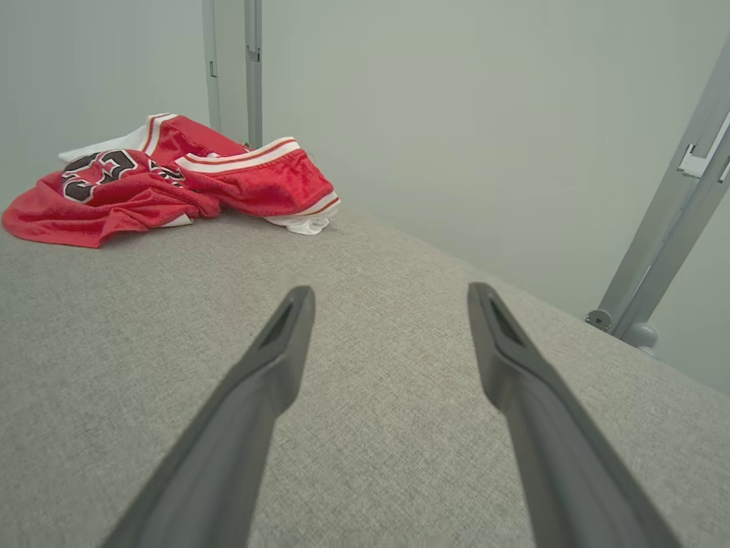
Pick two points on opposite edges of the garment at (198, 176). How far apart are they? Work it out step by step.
True size ≈ 29.2 cm
Edge pixels: (34, 186), (317, 169)
Size in pixels = sqrt((317 - 34)^2 + (186 - 169)^2) = 284 px
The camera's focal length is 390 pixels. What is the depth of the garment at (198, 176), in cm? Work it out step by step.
Distance = focal length * true size / size in pixels = 390 * 29.2 / 284 = 40.1 cm
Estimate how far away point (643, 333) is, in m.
0.591
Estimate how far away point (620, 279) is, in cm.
59.2
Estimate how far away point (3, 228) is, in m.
0.356
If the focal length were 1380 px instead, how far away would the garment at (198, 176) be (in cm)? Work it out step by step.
Distance = focal length * true size / size in pixels = 1380 * 29.2 / 284 = 141.9 cm
